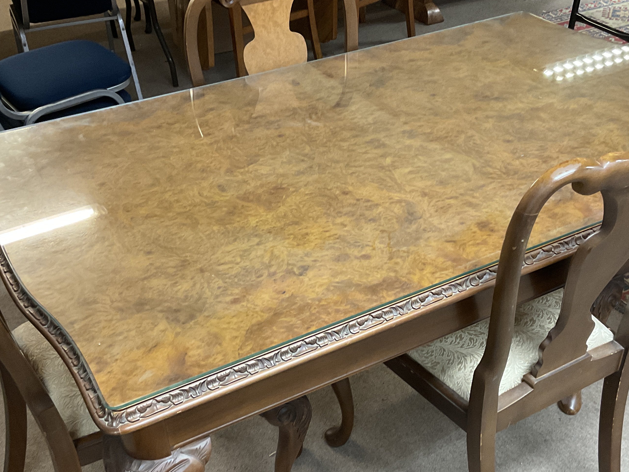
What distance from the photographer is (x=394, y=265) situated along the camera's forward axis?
3.75 feet

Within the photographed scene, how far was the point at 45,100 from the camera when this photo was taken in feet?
7.63

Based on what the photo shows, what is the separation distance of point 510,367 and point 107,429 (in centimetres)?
74

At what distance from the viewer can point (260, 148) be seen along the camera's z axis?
4.88 feet

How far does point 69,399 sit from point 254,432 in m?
0.60

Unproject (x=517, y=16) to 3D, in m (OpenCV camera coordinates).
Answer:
(0.58, -0.63, 2.07)

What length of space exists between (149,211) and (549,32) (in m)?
1.26

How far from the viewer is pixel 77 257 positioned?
3.91 feet

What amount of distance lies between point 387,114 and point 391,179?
11.4 inches

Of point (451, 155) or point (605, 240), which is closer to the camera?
point (605, 240)

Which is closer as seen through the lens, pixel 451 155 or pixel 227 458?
pixel 451 155

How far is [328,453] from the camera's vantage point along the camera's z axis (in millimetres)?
1705

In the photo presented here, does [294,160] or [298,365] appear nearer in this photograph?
[298,365]

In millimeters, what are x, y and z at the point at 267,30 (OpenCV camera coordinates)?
(-119, -522, 1860)

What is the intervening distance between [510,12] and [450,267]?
9.55 feet

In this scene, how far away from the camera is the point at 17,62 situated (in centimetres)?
250

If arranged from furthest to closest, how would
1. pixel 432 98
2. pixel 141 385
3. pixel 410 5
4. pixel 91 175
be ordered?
pixel 410 5 > pixel 432 98 > pixel 91 175 > pixel 141 385

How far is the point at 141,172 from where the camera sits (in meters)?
1.41

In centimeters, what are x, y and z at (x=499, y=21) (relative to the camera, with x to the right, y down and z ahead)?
(52, -61, 204)

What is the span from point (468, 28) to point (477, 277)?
3.61 ft

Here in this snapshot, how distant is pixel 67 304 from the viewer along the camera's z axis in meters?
1.09

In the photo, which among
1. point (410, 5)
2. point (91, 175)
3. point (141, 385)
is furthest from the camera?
point (410, 5)

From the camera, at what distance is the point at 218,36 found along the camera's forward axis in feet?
12.5
